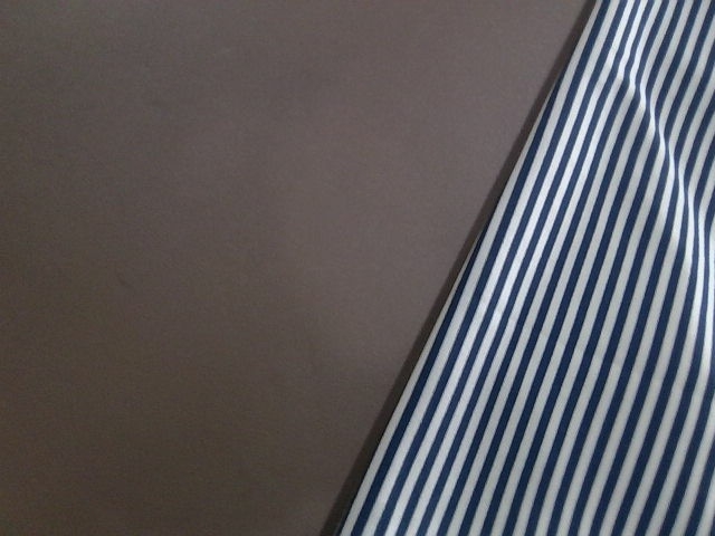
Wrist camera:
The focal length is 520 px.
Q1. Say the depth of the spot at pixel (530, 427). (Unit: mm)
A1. 173 mm

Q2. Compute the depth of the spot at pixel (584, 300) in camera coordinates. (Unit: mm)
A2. 183 mm

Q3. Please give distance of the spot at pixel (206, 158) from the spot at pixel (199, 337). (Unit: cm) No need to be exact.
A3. 6 cm

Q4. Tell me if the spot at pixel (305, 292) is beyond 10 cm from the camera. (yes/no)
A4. yes

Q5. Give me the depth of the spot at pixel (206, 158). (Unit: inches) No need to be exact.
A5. 7 in

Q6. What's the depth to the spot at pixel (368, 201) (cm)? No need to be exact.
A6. 19 cm

